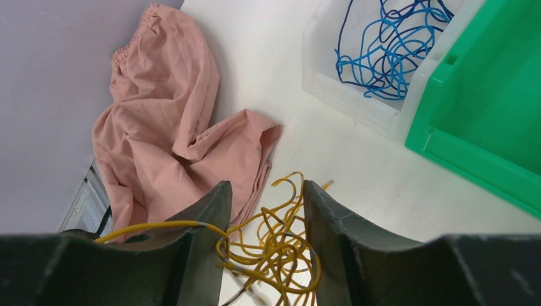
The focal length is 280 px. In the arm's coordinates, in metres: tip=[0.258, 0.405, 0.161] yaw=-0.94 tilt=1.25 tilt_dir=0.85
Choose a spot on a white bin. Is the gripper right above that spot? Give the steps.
White bin: pixel (386, 115)
Where the gripper would land: (351, 208)
Error right in the picture: about 0.049 m
Error up in the picture: about 0.069 m
Picture right, in the arm's axes = (cos(yaw), sin(yaw)) = (cos(-0.94), sin(-0.94)) = (0.590, -0.808)
Picture up, in the arm's axes = (-sin(yaw), cos(yaw)) = (0.808, 0.590)
Move = error right * picture right + error up * picture up = 0.049 * (0.590, -0.808) + 0.069 * (0.808, 0.590) = (0.085, 0.001) m
Goal = tip + move = (0.258, 0.405) + (0.085, 0.001) = (0.343, 0.406) m
Distance to move = sqrt(0.085^2 + 0.001^2) = 0.085 m
Lined up (within 0.02 m)? 0.085 >= 0.02, so no
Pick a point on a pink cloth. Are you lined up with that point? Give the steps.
Pink cloth: pixel (166, 156)
Where the gripper would land: (351, 208)
Error right in the picture: about -0.241 m
Error up in the picture: about 0.082 m
Picture right, in the arm's axes = (cos(yaw), sin(yaw)) = (cos(-0.94), sin(-0.94)) = (0.590, -0.808)
Picture up, in the arm's axes = (-sin(yaw), cos(yaw)) = (0.808, 0.590)
Move = error right * picture right + error up * picture up = -0.241 * (0.590, -0.808) + 0.082 * (0.808, 0.590) = (-0.076, 0.243) m
Goal = tip + move = (0.258, 0.405) + (-0.076, 0.243) = (0.182, 0.648) m
Distance to move = sqrt((-0.076)^2 + 0.243^2) = 0.255 m
Lined up (within 0.02 m)? 0.255 >= 0.02, so no
